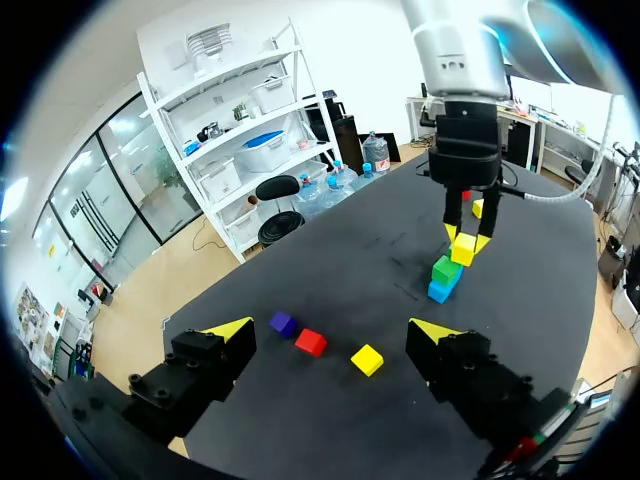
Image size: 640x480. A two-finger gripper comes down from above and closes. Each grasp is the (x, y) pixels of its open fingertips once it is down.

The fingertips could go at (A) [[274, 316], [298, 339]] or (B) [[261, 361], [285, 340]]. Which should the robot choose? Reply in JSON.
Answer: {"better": "A", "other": "finger_hits_object"}

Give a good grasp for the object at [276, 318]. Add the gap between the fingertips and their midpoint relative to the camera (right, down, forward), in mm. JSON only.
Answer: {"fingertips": [[272, 336], [294, 313]], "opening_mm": 55, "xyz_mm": [-78, 135, 330]}

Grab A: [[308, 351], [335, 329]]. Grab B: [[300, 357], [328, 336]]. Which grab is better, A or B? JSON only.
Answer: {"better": "B", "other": "finger_hits_object"}

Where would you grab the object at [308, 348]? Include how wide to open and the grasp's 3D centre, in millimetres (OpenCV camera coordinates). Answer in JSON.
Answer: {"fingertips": [[306, 361], [323, 331]], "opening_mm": 55, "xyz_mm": [-22, 153, 290]}

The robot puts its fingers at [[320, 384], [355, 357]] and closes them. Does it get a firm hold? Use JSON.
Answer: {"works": false, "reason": "finger_hits_object"}

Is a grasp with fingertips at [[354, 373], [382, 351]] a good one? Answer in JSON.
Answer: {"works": true}

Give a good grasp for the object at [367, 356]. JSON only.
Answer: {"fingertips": [[354, 375], [381, 349]]}

